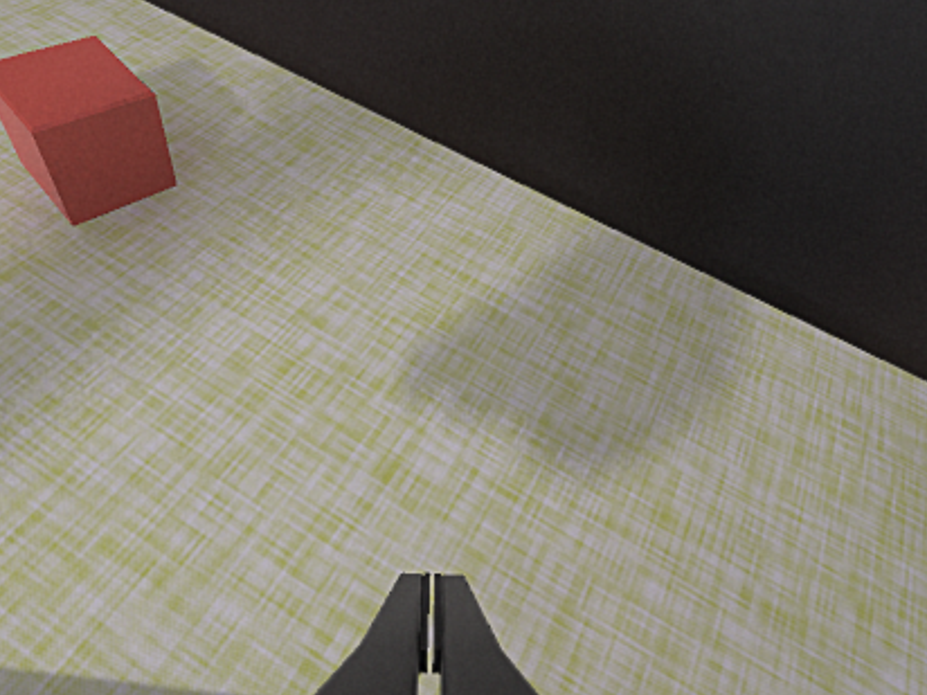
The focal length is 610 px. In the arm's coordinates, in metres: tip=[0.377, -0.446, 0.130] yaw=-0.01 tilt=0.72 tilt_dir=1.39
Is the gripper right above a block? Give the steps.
Block: pixel (82, 127)
Spot straight below the gripper: (397, 643)
Offset right in the picture ≈ -0.144 m
Offset up in the picture ≈ 0.178 m
Picture right, in the arm's axes = (cos(yaw), sin(yaw)) = (cos(-0.01), sin(-0.01)) = (1.000, -0.010)
Picture up, in the arm's axes = (-sin(yaw), cos(yaw)) = (0.010, 1.000)
Move = offset right × picture right + offset up × picture up = -0.144 × (1.000, -0.010) + 0.178 × (0.010, 1.000) = (-0.142, 0.179) m
New position = tip + move = (0.377, -0.446) + (-0.142, 0.179) = (0.235, -0.267) m
Length of the move = √((-0.142)² + 0.179²) = 0.228 m
Lined up (within 0.02 m)? 0.228 ≥ 0.02, so no
